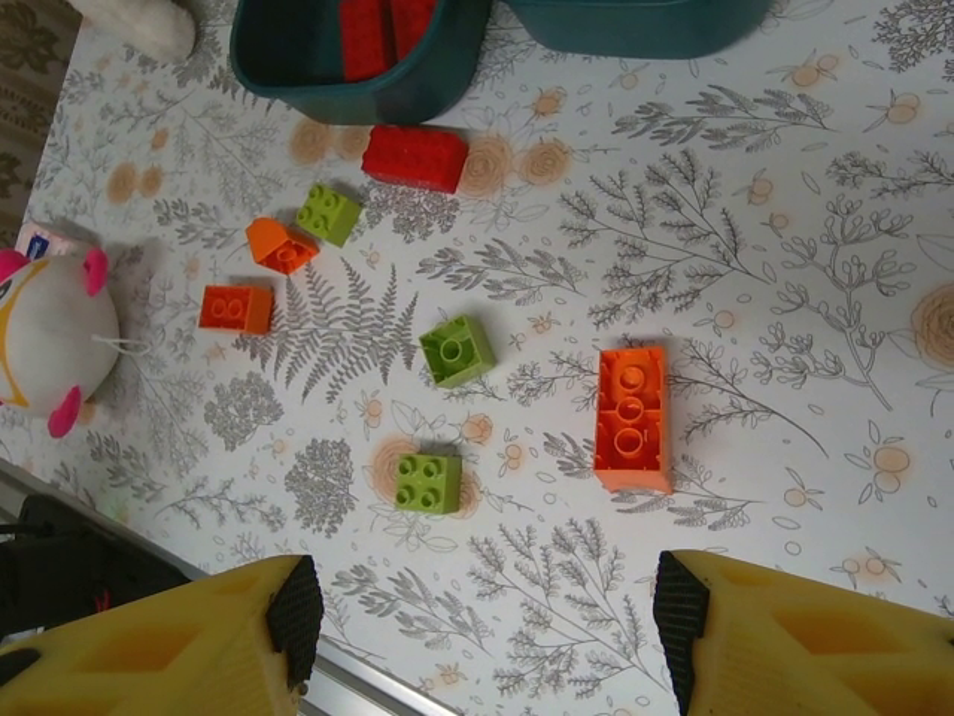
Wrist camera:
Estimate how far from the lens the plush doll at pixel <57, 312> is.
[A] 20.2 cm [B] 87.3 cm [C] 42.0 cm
[C] 42.0 cm
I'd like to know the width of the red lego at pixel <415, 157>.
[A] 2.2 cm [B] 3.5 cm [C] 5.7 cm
[B] 3.5 cm
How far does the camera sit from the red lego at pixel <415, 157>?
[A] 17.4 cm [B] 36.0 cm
[B] 36.0 cm
